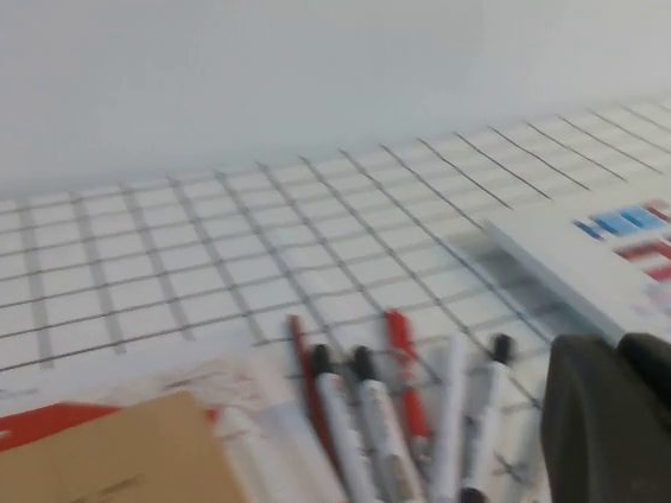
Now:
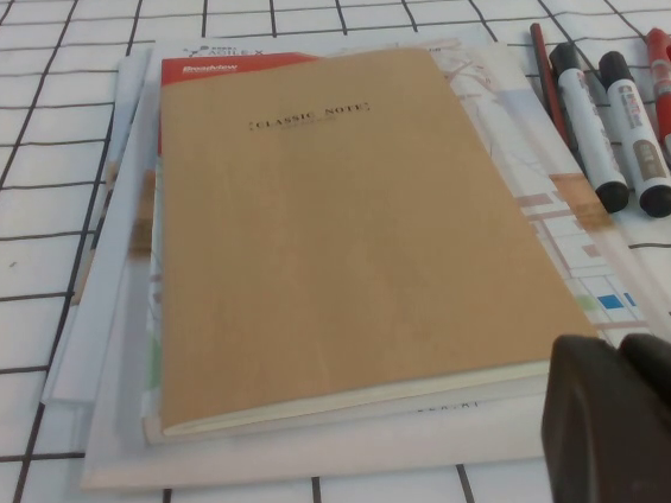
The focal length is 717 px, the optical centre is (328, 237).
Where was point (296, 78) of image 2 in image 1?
[66, 453]
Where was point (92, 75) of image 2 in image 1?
out of view
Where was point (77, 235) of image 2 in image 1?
out of view
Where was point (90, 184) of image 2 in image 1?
out of view
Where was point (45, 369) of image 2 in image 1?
out of view
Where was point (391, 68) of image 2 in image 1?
[160, 424]
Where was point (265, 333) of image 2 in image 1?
out of view
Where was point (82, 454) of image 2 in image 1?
out of view
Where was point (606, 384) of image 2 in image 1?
on the gripper
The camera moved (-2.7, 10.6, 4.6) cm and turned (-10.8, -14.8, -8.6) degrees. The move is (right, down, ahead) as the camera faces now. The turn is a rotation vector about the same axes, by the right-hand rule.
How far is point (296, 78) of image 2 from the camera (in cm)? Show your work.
In image 1: (66, 453)
Lens distortion: small
Corrected for the turn = (66, 453) rotated by (10.8, 14.8, 8.6) degrees = (250, 279)
Disparity in y = 279 - 78 = 201 px
Pixels from centre = 279 - 237 = 42 px
Depth = (focal length * move down - pixels from centre * move ahead) / disparity = (717 * 10.6 - 42 * 4.6) / 201 = (7600.2 - 193.2) / 201 = 7407 / 201 = 36.9 cm
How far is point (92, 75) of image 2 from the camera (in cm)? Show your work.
In image 1: out of view, so can't triangulate
Depth by eye ≈ 45.5 cm
